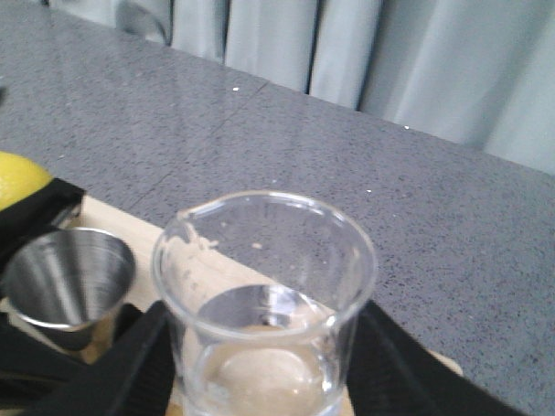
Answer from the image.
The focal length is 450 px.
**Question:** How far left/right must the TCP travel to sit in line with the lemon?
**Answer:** My estimate is 6.1 inches left.

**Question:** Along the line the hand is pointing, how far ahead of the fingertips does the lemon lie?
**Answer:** That'd be 6.5 inches.

